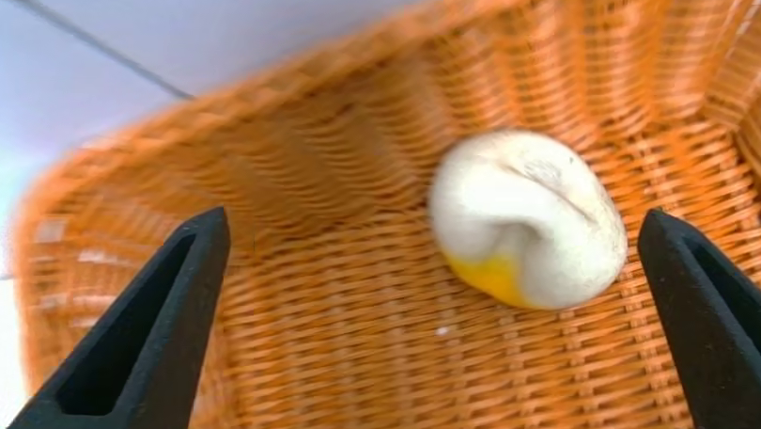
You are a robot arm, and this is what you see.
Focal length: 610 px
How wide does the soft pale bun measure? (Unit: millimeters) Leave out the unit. 57
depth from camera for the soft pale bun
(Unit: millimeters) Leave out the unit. 191
